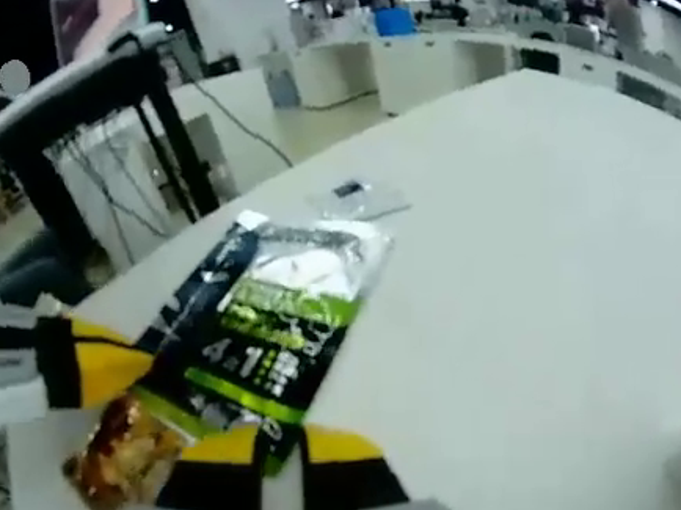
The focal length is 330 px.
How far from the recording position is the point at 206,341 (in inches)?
6.25

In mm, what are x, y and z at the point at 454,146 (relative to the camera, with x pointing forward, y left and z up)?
(306, -117, 109)

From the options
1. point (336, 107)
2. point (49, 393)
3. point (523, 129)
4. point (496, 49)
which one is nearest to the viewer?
point (49, 393)

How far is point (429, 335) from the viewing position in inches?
5.76

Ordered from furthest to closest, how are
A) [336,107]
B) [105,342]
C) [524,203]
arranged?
[336,107] → [524,203] → [105,342]

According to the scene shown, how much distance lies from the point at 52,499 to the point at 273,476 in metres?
0.130

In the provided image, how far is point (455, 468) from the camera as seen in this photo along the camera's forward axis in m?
0.097

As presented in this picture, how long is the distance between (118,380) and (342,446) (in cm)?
11.4

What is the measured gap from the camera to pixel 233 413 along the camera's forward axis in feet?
0.409

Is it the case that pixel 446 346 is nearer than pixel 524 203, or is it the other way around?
pixel 446 346

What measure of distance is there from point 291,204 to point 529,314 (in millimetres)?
193

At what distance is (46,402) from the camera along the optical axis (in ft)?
0.284

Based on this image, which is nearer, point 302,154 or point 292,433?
point 292,433

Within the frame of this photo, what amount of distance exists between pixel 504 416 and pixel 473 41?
2.678m

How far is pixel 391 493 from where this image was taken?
2.47 inches

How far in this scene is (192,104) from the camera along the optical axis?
1461mm

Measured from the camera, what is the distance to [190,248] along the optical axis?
24.0cm

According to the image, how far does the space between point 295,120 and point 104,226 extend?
2.198 m

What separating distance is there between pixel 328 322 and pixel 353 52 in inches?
137.27

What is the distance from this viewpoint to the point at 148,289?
0.209 m

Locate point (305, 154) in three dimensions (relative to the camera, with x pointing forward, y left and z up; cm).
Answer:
(221.6, 22.9, 70.4)

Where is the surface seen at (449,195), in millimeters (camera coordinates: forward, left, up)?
(236, -83, 45)

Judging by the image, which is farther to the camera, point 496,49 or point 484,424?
point 496,49
